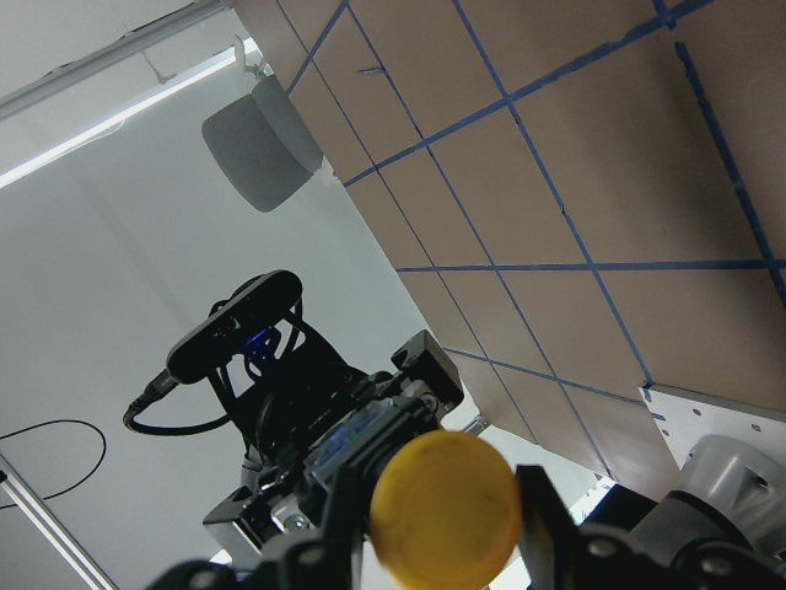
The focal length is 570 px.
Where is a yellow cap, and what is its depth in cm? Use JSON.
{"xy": [446, 504], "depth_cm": 14.4}
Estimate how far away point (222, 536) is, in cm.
25.4
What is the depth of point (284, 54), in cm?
117.9
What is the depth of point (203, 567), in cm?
10.8
